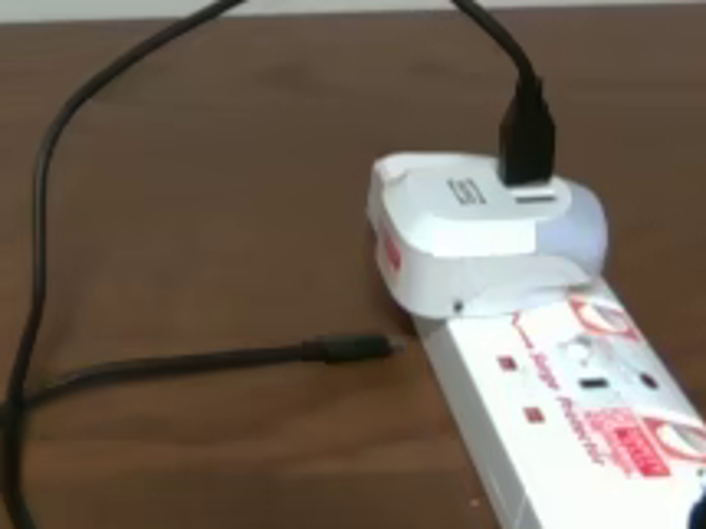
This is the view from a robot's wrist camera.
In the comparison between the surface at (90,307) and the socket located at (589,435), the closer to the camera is the socket located at (589,435).
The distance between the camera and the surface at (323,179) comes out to 461 mm.
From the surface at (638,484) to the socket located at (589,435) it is 20 mm.
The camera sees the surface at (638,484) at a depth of 306 mm.
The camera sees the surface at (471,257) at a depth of 358 mm.
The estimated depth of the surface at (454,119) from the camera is 514 mm.
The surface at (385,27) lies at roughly 598 mm from the camera.
